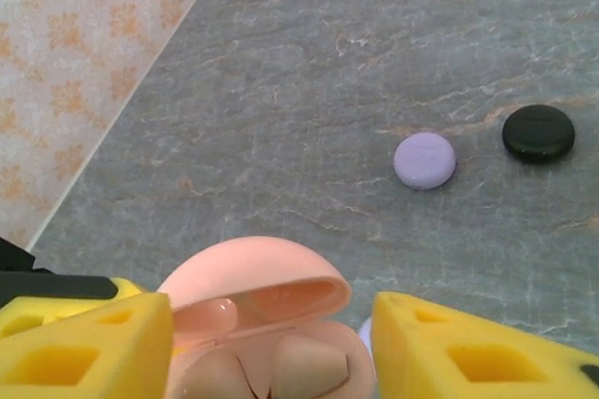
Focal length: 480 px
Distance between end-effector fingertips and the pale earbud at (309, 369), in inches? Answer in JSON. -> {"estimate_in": 0.7}
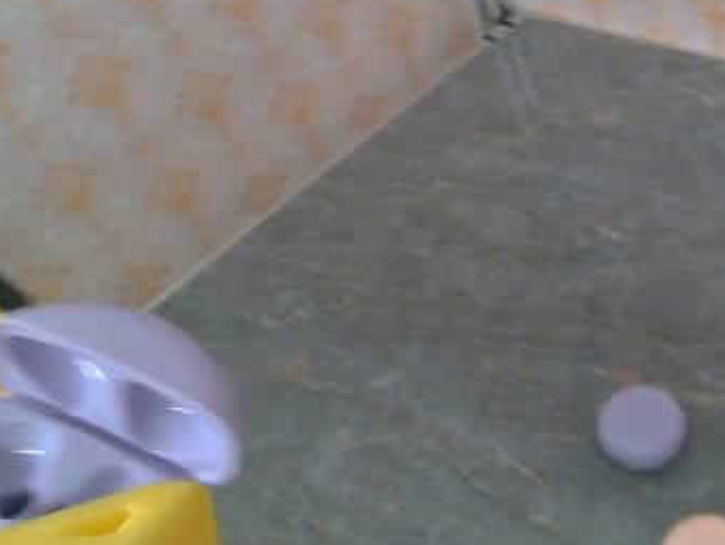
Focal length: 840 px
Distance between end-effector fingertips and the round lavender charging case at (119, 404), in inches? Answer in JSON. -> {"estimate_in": 3.0}
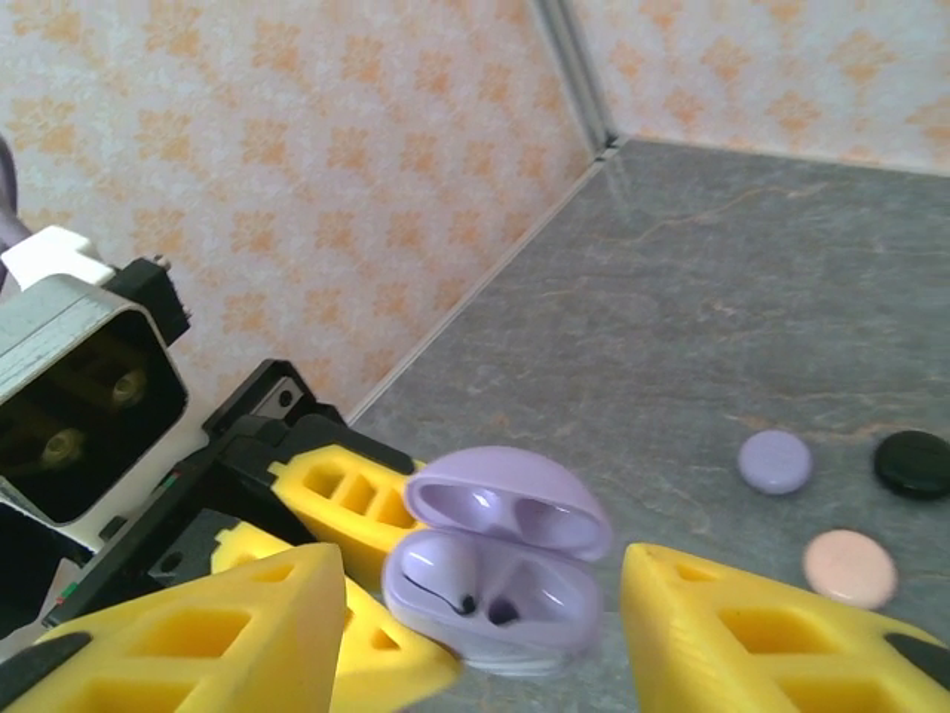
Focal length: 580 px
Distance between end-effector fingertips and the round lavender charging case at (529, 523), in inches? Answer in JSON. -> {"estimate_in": 1.5}
